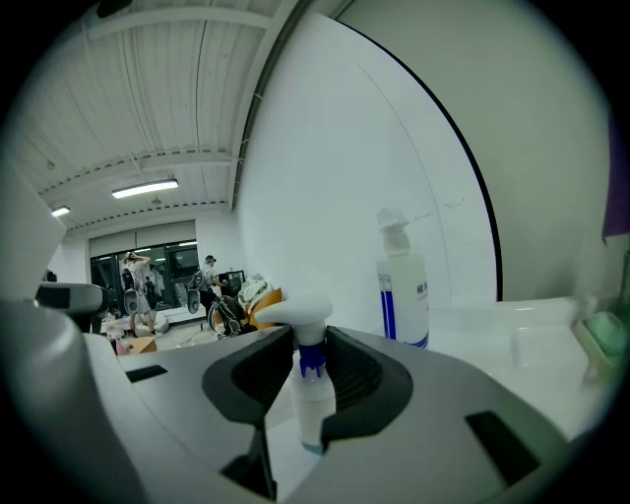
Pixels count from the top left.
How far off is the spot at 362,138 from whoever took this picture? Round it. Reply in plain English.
I'd estimate 36 cm.
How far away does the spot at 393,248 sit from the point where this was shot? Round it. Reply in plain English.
16 cm or so.
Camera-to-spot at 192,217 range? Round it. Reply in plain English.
Roughly 317 cm.
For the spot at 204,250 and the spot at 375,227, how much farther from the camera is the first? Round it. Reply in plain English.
Around 285 cm deeper.
